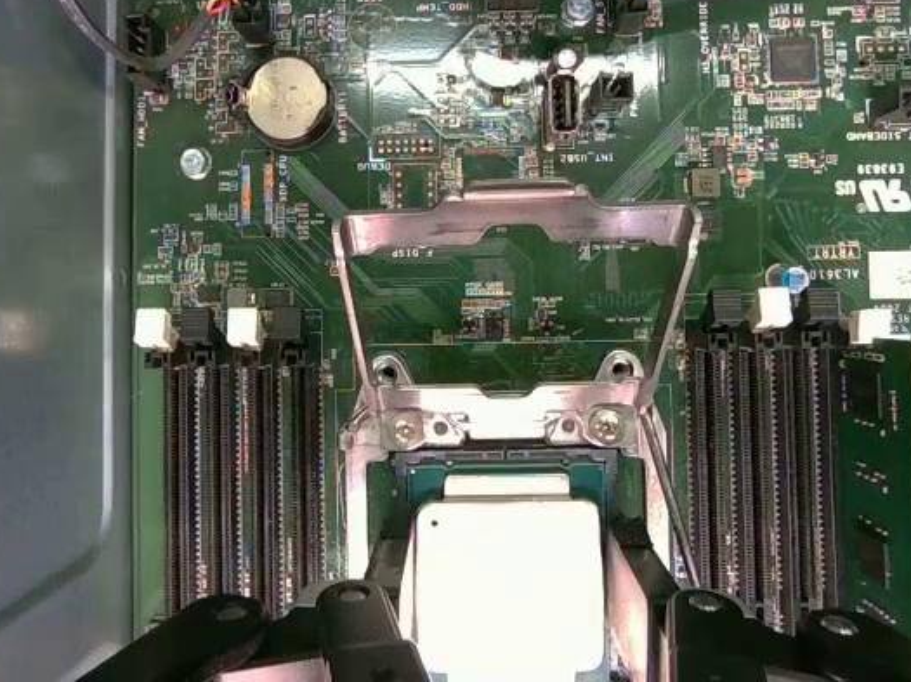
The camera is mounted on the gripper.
Question: will need to grip the chip near (x=793, y=65), how wide is it
Use cm. Use a full sentence.
Answer: The width of the chip near (x=793, y=65) is 1.1 cm.

Question: Depth to the chip near (x=793, y=65), please. Use cm. Use a full sentence.
Answer: The depth of the chip near (x=793, y=65) is 16.5 cm.

Question: Along the viewing direction, how far away is the motherboard near (x=821, y=118) (cm)? Use a full sentence.
Answer: The motherboard near (x=821, y=118) has a depth from the camera of 16.5 cm.

